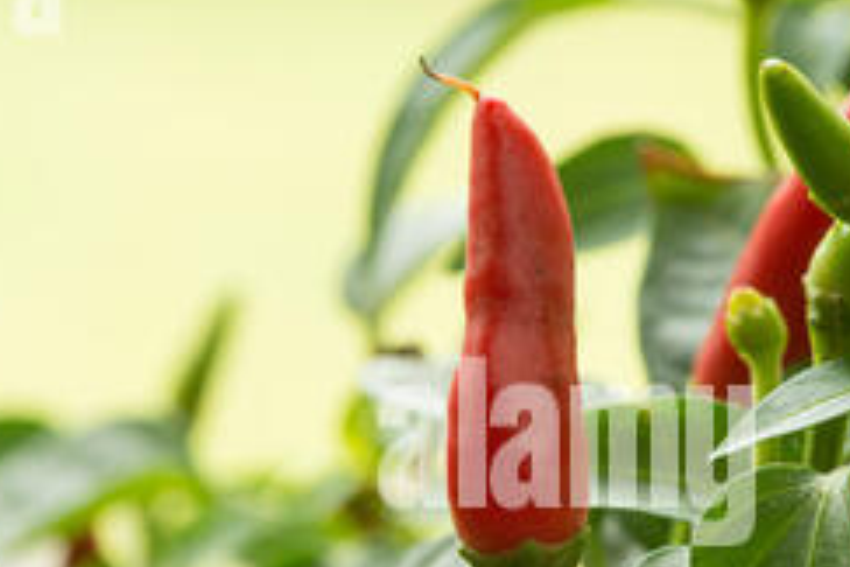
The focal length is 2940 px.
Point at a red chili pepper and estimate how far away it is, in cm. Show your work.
Location: (515, 348)
Edge pixels: (501, 103), (519, 544)
Apparent span = sqrt((519 - 501)^2 + (544 - 103)^2) = 441 px
True span: about 4.5 cm
Distance = focal length * true span / apparent span = 2940 * 4.5 / 441 = 30.0 cm
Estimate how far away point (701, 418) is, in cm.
32.4
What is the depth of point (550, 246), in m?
0.304
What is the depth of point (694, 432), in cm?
32.4
